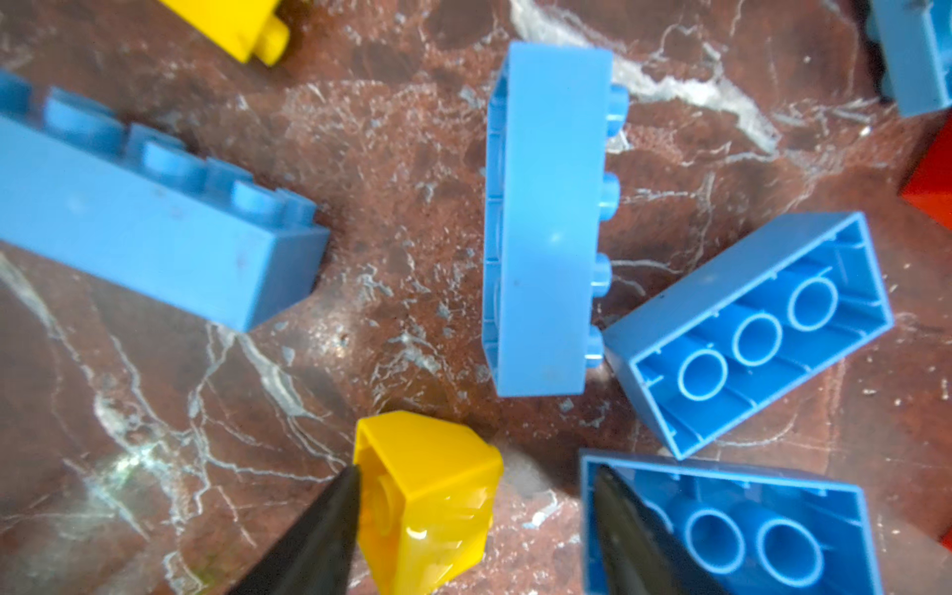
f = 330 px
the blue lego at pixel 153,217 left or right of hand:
left
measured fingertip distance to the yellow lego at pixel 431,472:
1.7 centimeters
